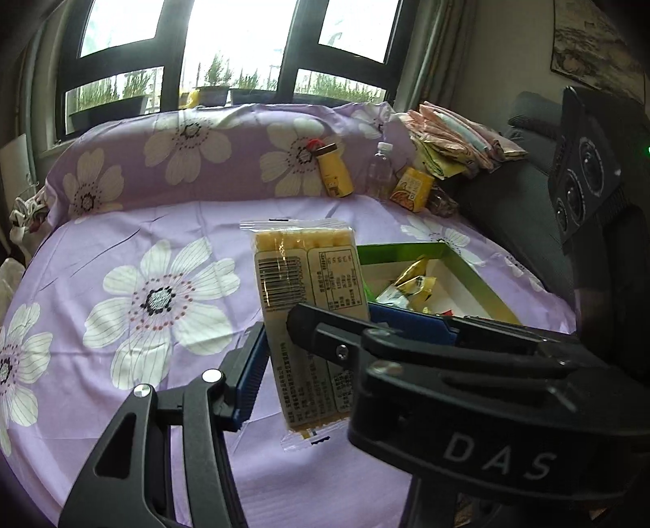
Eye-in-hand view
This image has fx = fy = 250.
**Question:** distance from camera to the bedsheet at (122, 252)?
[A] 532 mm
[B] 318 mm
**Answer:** [B] 318 mm

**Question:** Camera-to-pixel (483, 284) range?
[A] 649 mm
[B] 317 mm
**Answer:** [B] 317 mm

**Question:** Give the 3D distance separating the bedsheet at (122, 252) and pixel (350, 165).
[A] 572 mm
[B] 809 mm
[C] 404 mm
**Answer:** [A] 572 mm

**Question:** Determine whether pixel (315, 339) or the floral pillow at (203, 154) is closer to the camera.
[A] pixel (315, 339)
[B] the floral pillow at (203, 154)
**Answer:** [A] pixel (315, 339)

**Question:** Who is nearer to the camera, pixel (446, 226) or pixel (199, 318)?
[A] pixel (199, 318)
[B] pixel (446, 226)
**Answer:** [A] pixel (199, 318)

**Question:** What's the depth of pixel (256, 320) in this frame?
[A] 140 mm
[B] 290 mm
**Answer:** [B] 290 mm

